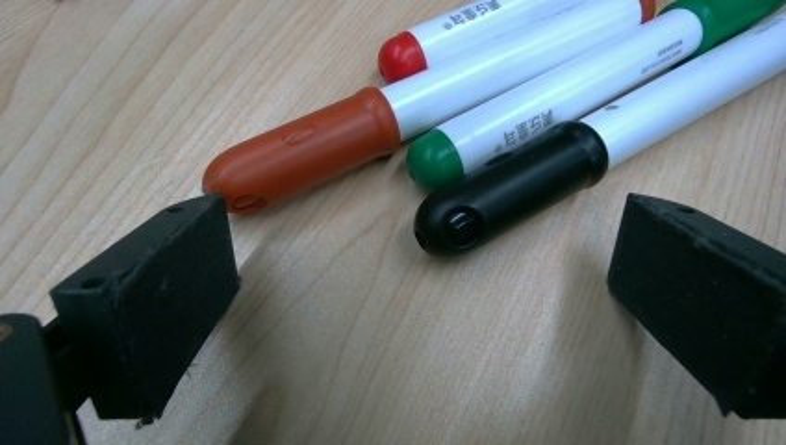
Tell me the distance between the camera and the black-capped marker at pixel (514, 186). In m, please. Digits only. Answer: 0.088
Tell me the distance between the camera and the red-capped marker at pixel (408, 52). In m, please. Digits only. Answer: 0.105
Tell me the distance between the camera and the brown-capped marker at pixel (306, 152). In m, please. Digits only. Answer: 0.093
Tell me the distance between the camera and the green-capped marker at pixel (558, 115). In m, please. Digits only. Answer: 0.100
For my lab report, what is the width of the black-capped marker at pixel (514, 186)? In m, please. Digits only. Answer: 0.014
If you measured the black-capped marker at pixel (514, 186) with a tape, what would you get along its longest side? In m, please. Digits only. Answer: 0.048
